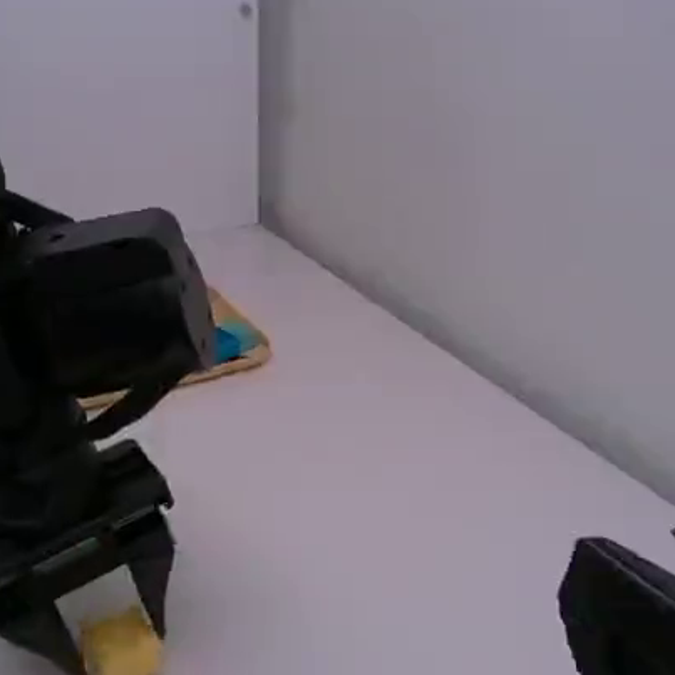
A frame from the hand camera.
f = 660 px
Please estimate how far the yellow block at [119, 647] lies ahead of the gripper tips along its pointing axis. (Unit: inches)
6.7 inches

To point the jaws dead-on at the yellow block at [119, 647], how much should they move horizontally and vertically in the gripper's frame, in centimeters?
7.0 centimeters to the left; 22.6 centimeters down

